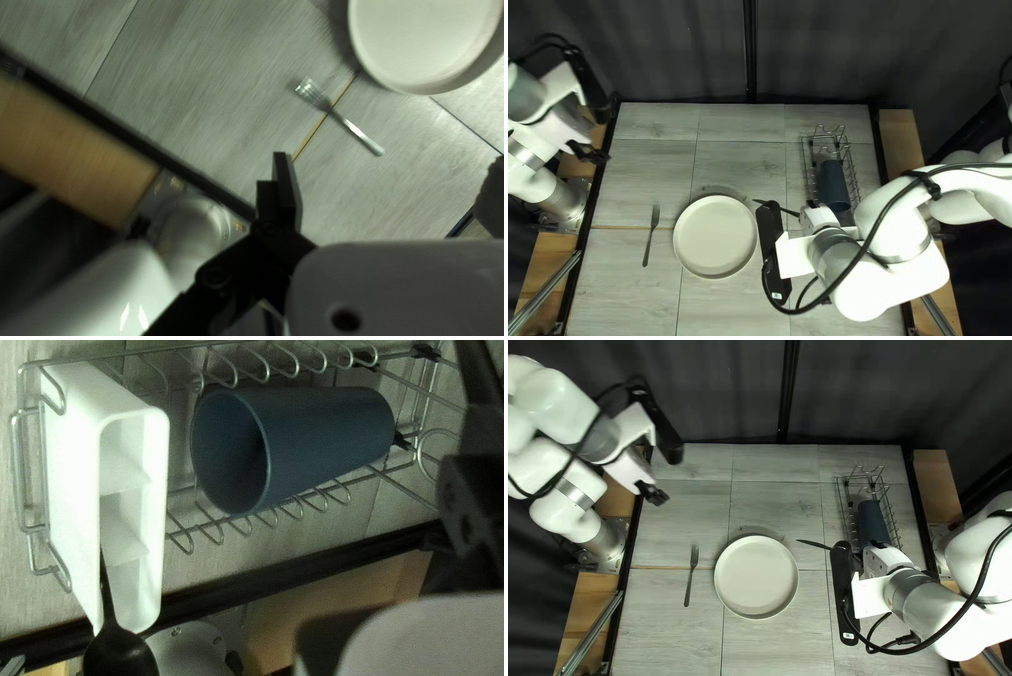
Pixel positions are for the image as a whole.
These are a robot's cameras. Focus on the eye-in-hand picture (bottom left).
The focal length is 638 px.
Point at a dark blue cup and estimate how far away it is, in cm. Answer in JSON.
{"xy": [286, 444], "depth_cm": 42.3}
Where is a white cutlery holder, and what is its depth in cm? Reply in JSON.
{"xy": [110, 489], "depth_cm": 35.3}
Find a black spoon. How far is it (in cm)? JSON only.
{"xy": [122, 674], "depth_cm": 34.6}
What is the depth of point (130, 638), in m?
0.363
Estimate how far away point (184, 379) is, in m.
0.465
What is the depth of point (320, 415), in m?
0.452
